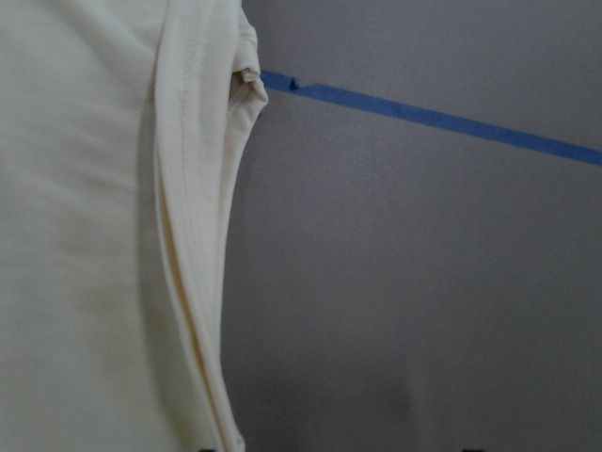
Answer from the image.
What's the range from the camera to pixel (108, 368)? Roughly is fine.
15 centimetres.
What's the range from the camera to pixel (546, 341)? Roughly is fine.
21 centimetres.
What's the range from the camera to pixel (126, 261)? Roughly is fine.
17 centimetres.
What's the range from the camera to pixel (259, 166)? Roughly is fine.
20 centimetres.
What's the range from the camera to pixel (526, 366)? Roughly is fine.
20 centimetres.
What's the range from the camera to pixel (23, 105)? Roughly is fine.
17 centimetres.
